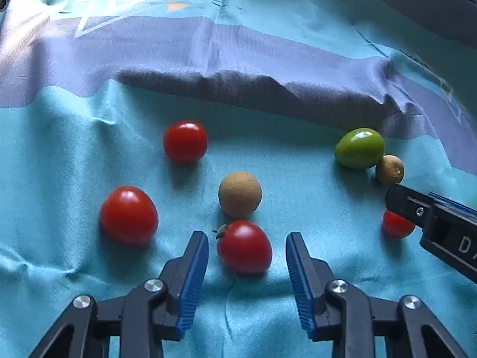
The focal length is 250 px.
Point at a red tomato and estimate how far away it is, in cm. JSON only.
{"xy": [127, 214], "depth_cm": 11.0}
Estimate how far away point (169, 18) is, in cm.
24.0
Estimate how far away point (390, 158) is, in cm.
18.5
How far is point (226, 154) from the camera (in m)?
0.171
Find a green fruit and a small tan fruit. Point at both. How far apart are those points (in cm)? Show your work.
Green fruit: pixel (361, 148), depth ≈ 17.7 cm
Small tan fruit: pixel (240, 190), depth ≈ 13.9 cm
Gap in the image plane ≈ 9.5 cm
Depth gap = 17.7 - 13.9 = 3.8 cm
Straight-line distance = √(gap in the image plane² + depth gap²) = √(9.5² + 3.8²) = 10.2 cm
